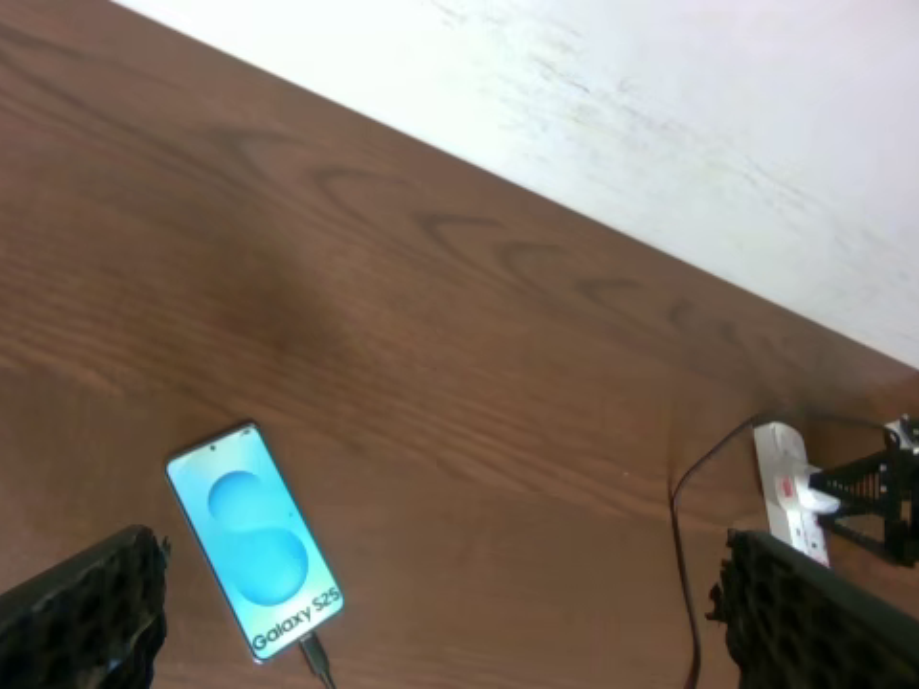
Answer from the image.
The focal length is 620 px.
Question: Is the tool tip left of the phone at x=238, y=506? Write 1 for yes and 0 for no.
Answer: 0

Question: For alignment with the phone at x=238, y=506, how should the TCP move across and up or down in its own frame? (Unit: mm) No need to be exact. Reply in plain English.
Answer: Move the gripper 139 millimeters to the left and 214 millimeters down.

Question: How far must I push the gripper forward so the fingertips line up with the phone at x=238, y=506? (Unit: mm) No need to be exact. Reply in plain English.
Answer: Approx. 262 millimeters.

